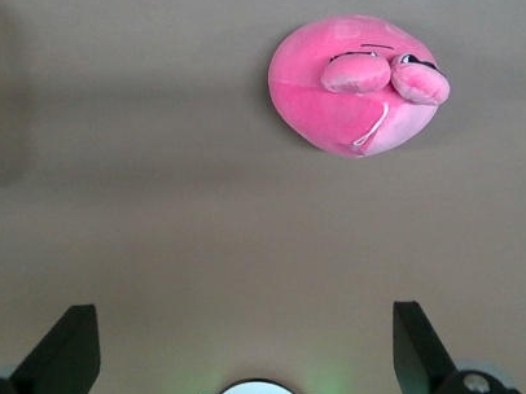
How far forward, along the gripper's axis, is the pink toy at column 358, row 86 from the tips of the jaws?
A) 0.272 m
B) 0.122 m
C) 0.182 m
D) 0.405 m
A)

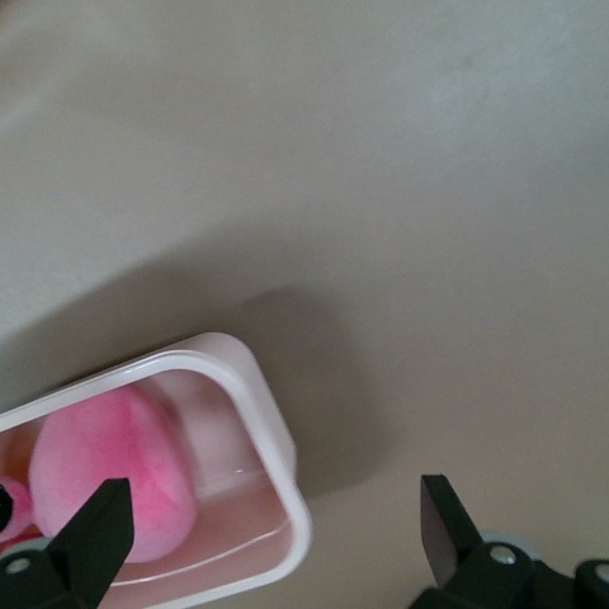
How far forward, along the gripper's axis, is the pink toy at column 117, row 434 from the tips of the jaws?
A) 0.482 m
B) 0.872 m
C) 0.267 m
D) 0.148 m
C)

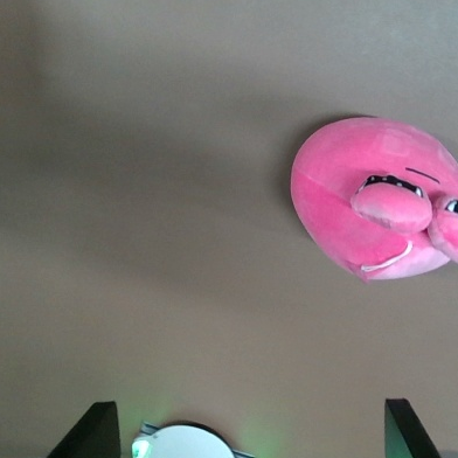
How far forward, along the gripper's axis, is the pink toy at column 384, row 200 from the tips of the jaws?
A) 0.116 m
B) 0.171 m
B)

